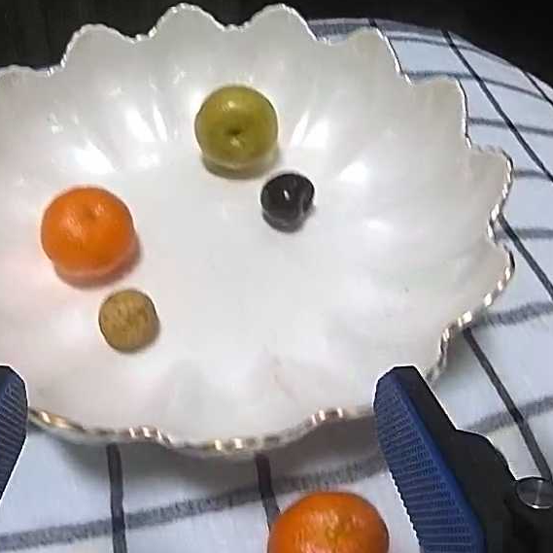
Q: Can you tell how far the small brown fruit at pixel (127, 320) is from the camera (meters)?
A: About 0.256 m.
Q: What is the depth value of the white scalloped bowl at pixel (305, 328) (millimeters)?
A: About 270 mm.
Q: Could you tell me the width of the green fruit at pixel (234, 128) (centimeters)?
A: About 4.6 cm.
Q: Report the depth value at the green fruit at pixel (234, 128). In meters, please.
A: About 0.322 m.
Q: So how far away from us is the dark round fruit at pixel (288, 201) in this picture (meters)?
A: About 0.302 m.
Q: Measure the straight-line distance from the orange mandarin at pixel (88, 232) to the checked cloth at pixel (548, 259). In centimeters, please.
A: About 24.4 cm.
